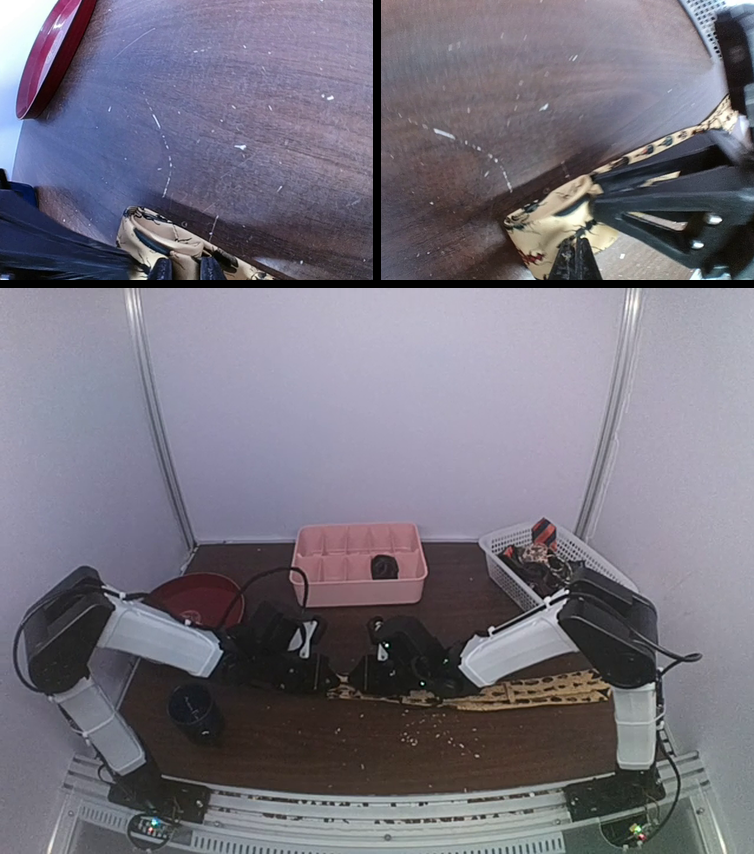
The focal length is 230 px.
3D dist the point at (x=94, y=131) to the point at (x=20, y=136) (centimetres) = 34.8
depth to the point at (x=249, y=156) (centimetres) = 10.4
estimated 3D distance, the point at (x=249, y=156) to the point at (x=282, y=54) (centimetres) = 5.4
